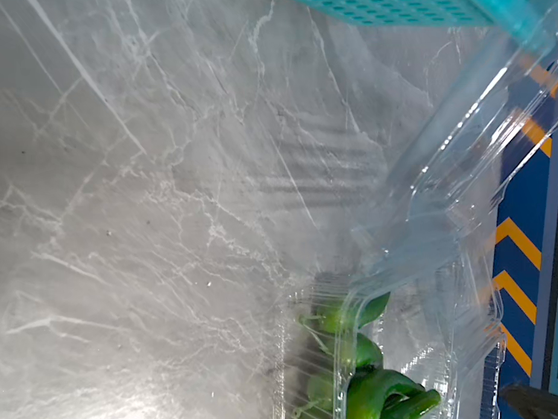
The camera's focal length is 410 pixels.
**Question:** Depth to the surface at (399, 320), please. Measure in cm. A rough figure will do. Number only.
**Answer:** 36

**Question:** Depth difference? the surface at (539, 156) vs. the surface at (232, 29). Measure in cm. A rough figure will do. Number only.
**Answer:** 48

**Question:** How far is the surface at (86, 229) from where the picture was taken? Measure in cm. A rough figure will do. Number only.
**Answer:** 14

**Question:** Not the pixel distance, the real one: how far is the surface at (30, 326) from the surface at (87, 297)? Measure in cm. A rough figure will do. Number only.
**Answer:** 2

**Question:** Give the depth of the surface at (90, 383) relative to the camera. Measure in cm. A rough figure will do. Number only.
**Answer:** 14

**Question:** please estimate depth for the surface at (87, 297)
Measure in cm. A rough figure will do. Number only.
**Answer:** 14

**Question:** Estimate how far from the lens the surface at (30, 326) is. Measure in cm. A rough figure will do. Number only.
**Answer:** 13

